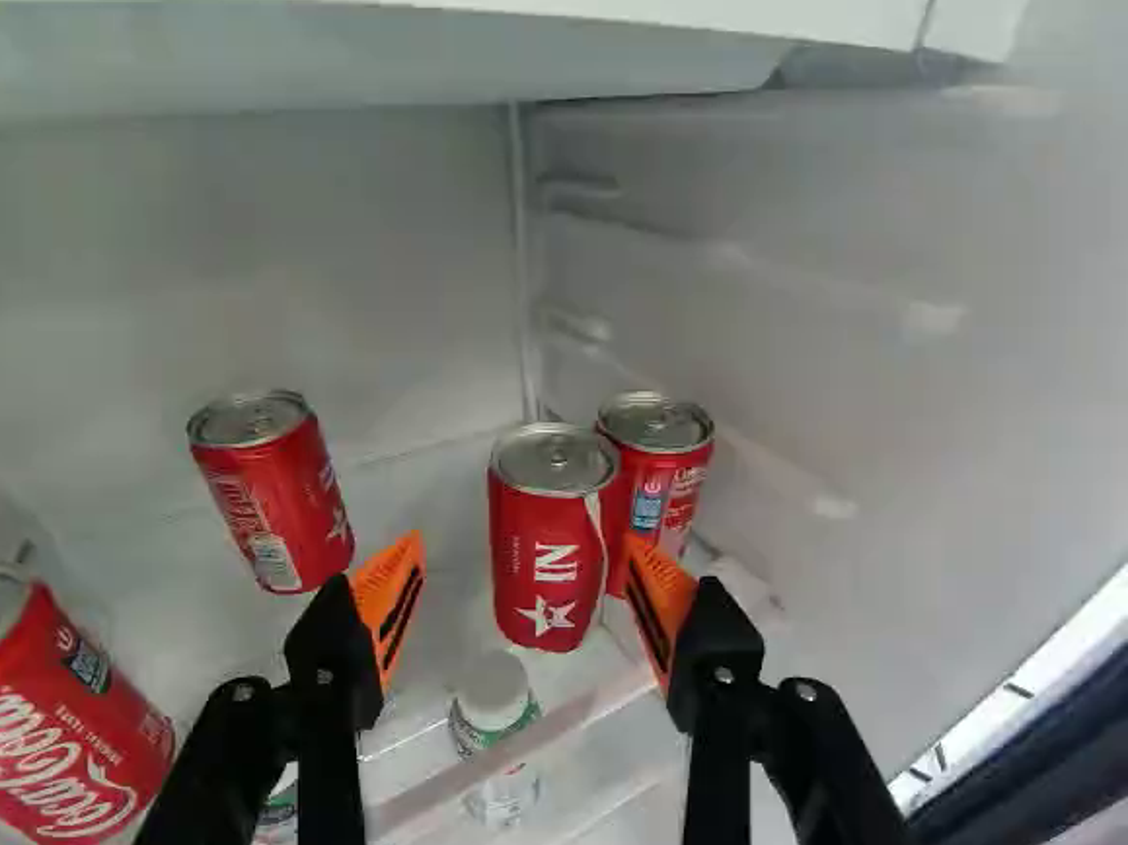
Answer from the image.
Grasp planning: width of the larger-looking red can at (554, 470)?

49 mm

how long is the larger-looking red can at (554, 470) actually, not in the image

108 mm

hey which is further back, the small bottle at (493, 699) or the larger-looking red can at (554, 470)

the small bottle

